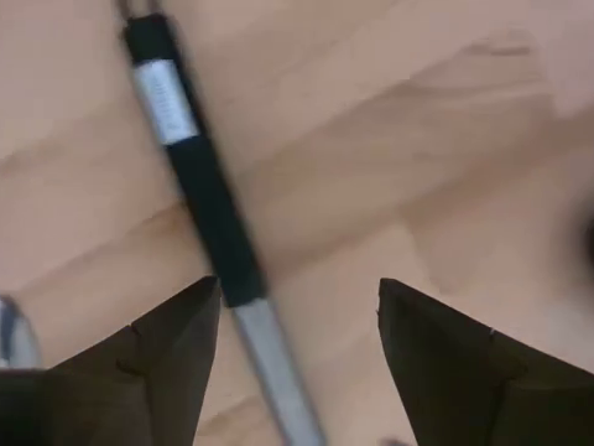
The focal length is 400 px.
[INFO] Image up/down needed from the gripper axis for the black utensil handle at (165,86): up
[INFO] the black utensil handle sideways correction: left by 46 millimeters
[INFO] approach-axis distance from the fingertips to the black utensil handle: 49 millimeters
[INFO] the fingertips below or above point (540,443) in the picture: above
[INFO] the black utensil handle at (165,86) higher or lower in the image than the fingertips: higher
